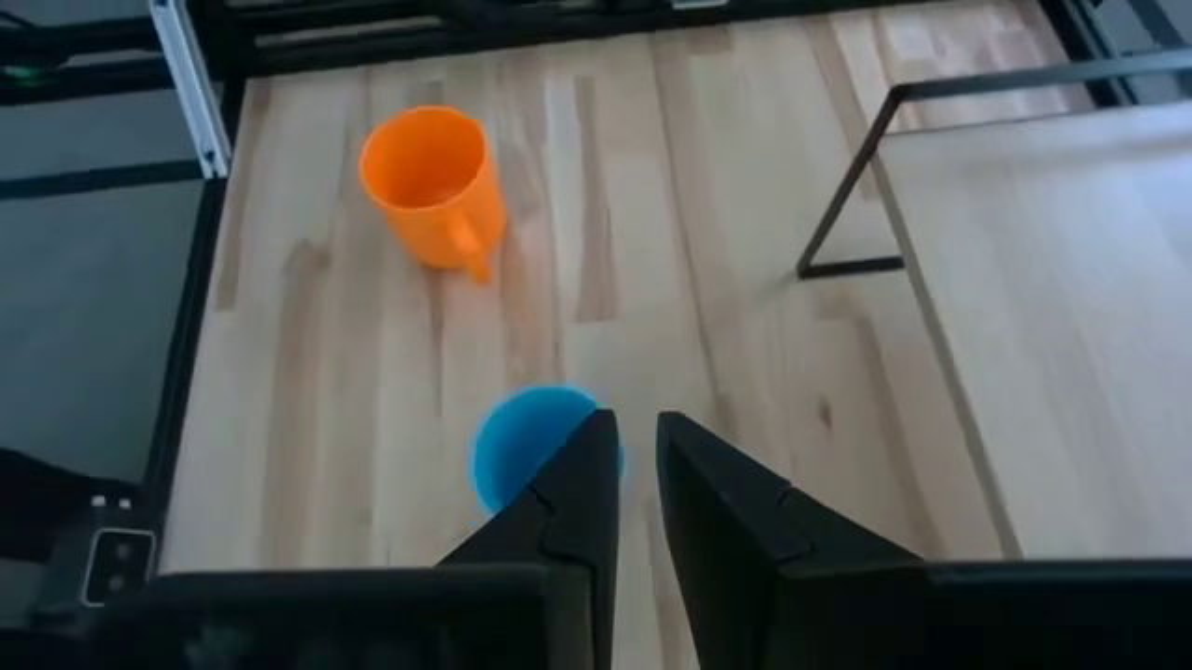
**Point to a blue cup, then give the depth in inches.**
(x=522, y=447), 14.6 in

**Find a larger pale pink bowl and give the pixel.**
Not visible.

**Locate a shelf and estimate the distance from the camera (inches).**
(x=1043, y=280), 10.9 in

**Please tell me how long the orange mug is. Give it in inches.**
4.5

